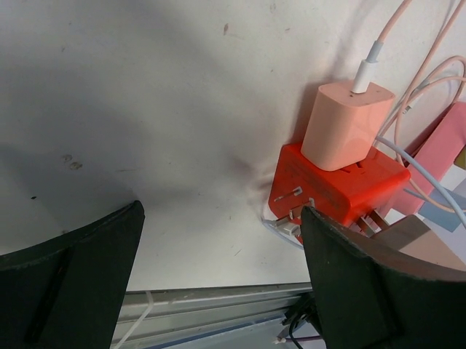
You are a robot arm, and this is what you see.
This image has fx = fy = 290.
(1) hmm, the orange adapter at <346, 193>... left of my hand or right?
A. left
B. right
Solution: B. right
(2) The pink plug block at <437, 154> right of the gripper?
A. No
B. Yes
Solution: B. Yes
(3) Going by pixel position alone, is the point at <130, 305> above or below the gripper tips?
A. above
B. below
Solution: B. below
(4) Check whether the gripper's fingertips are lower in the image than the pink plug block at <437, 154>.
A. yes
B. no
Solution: A. yes
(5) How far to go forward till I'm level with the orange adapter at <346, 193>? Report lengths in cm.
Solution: 0.7 cm.
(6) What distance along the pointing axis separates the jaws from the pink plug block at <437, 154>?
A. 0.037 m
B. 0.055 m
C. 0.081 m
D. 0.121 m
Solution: D. 0.121 m
